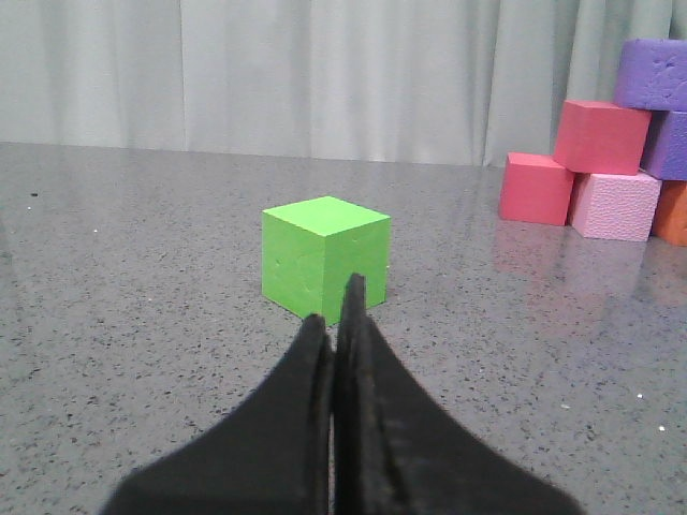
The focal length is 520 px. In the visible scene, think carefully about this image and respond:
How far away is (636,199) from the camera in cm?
49.1

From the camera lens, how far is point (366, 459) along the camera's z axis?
72 millimetres

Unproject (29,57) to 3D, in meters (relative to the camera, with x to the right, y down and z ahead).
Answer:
(-0.441, -0.247, 0.744)

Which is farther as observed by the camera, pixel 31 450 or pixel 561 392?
pixel 561 392

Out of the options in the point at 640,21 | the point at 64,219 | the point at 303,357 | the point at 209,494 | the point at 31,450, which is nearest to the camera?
the point at 209,494

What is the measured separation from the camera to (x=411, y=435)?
0.071 meters

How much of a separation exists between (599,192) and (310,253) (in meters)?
0.317

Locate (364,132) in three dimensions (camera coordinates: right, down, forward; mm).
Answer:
(30, -150, 779)

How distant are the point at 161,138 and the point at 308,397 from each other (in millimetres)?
763

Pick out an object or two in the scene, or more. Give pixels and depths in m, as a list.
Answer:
- bright green foam cube (323, 259): 0.306 m

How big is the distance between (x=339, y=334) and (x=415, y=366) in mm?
178

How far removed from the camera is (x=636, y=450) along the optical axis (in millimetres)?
238

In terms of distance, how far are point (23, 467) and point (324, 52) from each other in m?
0.646

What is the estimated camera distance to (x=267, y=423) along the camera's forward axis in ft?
0.237

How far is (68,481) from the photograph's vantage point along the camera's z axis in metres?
0.206

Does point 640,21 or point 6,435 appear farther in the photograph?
point 640,21

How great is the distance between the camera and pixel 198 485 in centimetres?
5.6

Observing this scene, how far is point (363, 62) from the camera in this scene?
0.750 metres
